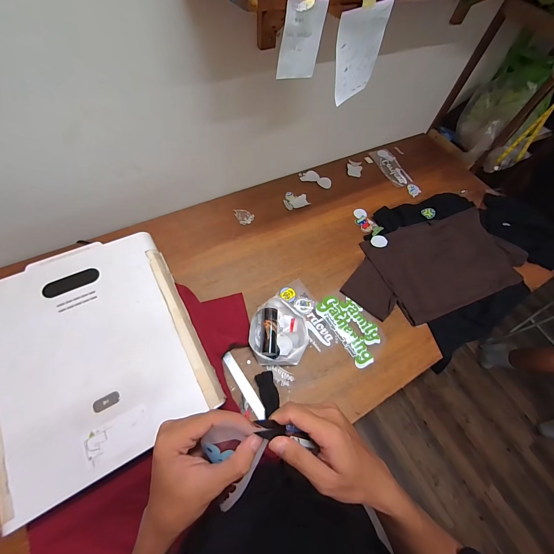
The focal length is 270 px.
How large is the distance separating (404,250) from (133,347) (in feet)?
2.999

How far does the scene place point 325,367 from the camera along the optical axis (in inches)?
30.81

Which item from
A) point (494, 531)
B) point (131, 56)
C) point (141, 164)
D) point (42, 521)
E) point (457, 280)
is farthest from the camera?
point (494, 531)

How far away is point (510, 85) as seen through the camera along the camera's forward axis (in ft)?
3.907

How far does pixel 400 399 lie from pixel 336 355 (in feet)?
3.270

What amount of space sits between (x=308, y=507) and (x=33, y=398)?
1.809ft

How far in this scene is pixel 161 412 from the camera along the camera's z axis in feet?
1.774

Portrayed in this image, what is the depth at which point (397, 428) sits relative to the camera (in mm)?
1464

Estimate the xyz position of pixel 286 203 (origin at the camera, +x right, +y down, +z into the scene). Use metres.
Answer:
(0.037, -0.295, 1.072)

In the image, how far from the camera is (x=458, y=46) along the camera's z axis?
1.116 metres

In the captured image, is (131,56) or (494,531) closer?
(131,56)

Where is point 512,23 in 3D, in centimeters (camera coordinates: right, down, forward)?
(101.5, -109.4, 114.3)

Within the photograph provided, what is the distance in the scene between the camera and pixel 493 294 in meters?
0.923

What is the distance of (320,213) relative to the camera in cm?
107.1

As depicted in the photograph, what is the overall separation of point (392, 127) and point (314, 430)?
4.737 feet

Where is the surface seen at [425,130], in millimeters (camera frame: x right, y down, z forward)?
(779, -767, 1392)

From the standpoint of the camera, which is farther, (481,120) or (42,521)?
(481,120)

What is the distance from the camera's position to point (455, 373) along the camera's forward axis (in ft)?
5.415

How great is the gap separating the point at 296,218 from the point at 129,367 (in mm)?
753

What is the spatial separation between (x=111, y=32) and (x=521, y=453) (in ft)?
8.049

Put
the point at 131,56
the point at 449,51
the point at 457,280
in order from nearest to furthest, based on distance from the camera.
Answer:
the point at 131,56 < the point at 457,280 < the point at 449,51

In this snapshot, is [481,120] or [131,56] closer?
[131,56]

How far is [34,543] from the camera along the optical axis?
0.498 m
